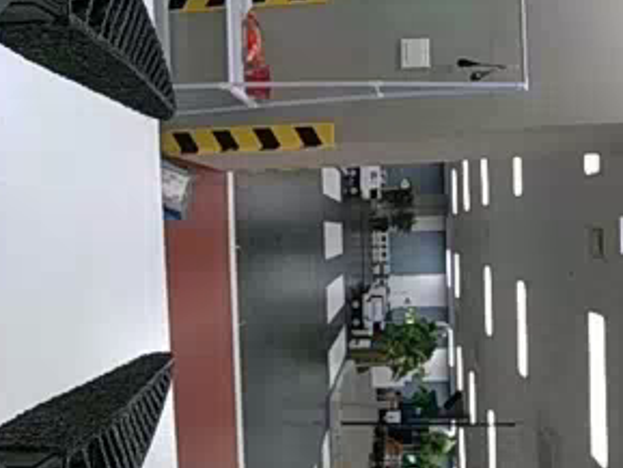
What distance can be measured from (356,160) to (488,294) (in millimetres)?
5956

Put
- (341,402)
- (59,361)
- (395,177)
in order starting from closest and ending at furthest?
(59,361)
(341,402)
(395,177)

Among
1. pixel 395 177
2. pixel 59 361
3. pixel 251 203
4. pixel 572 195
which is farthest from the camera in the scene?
pixel 395 177

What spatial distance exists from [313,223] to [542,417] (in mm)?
3580

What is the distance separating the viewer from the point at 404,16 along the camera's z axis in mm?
1976

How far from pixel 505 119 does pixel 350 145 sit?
0.673 metres

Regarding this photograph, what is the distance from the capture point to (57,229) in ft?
1.273

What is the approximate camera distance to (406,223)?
8973 mm

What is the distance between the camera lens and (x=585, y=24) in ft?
5.986

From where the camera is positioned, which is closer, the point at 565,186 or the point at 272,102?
the point at 272,102

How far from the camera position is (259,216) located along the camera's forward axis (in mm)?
3721

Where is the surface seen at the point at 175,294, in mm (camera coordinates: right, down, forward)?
(-654, 296, 2358)

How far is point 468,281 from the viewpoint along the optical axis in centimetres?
787.7

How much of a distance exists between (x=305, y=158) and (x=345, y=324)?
20.846 feet

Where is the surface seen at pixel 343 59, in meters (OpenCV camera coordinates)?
(0.145, -0.758, 2.021)

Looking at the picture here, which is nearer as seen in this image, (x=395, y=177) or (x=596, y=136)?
(x=596, y=136)

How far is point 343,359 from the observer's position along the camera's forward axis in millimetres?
8099

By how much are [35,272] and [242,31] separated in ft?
5.580

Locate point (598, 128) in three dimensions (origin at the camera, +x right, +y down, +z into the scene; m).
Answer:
(1.230, -0.454, 1.877)

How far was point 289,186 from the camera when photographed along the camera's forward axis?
15.582 ft

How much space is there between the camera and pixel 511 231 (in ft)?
20.985

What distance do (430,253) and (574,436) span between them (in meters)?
4.940

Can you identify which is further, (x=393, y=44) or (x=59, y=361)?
(x=393, y=44)
